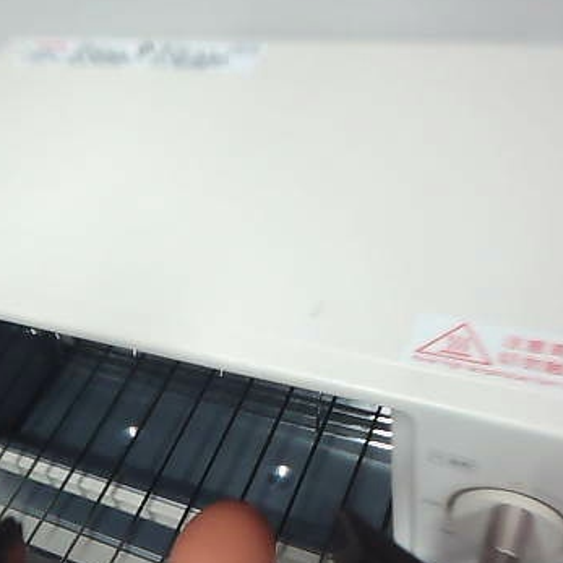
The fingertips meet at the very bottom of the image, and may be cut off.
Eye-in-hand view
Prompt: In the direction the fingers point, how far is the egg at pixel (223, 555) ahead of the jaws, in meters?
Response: 0.152 m from the fingertips.

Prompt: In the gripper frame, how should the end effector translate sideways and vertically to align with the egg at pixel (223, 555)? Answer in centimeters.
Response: The in-plane displacement from the gripper axis to the egg at pixel (223, 555) amounts to 1.9 cm to the right and 11.4 cm down.

